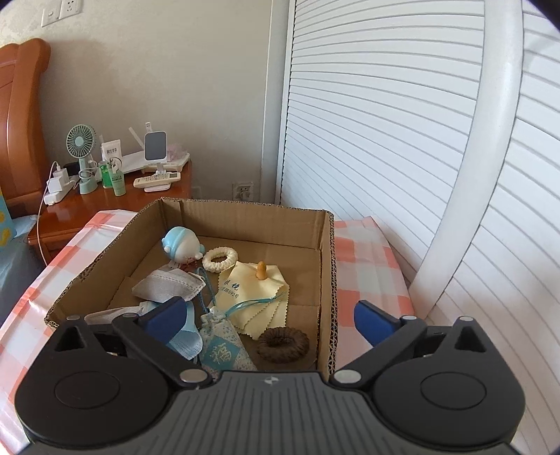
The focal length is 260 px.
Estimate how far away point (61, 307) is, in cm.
18.5
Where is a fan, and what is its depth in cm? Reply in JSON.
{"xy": [80, 139], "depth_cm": 57.1}
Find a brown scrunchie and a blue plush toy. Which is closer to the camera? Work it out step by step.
Brown scrunchie: at (280, 345), depth ~ 23.0 cm
Blue plush toy: at (181, 245), depth ~ 30.5 cm
Compare the depths: 23.0 < 30.5
Answer: brown scrunchie
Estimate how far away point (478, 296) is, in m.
0.22
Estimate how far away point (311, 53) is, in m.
0.58
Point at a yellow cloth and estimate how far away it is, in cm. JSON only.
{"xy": [238, 283], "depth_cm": 28.6}
